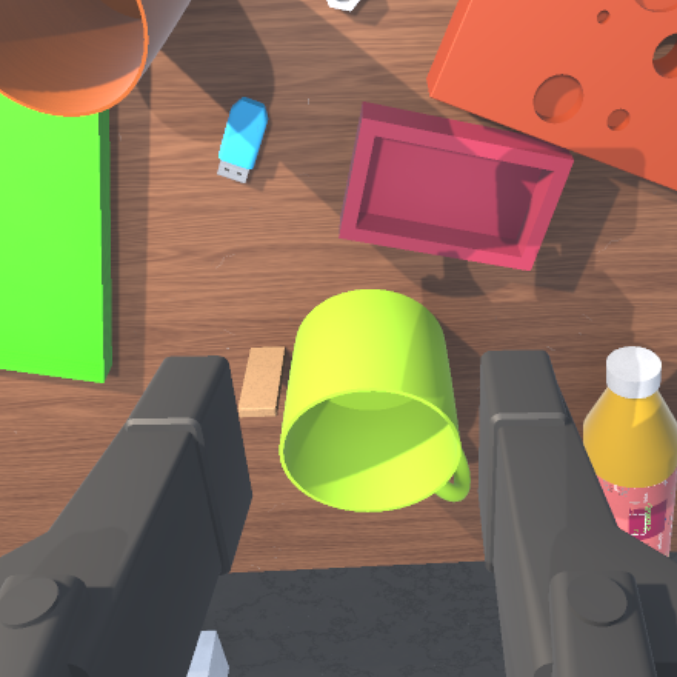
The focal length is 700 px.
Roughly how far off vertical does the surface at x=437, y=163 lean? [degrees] 90
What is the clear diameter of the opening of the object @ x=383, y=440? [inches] 3.5
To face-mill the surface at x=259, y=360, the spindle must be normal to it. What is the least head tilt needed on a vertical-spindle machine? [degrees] 90
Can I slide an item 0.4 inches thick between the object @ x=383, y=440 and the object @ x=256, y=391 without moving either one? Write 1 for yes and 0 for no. 0
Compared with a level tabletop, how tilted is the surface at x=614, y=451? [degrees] 44
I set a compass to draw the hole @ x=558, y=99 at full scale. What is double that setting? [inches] 0.9
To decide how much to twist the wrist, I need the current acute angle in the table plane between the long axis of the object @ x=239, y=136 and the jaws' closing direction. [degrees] 65
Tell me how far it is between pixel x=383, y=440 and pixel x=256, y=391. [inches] 3.4
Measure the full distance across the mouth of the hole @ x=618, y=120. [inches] 0.4
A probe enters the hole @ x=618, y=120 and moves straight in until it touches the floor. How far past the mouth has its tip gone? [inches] 0.2
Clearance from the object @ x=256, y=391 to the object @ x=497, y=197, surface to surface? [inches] 3.7
